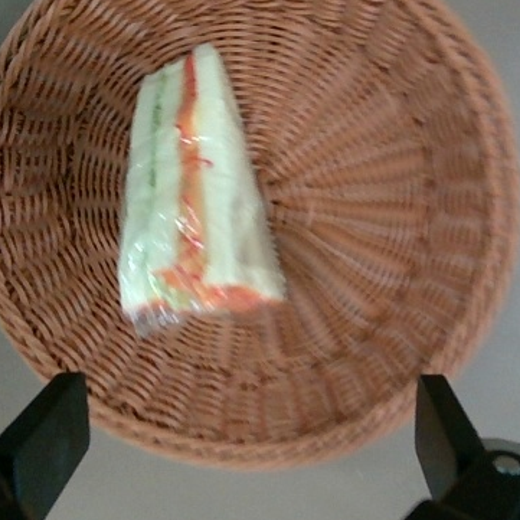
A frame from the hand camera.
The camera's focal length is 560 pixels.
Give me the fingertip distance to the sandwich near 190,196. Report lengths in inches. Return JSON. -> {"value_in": 4}
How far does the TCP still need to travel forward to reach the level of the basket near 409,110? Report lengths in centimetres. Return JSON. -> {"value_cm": 17}
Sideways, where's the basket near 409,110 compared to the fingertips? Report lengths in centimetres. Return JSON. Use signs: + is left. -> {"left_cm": -8}
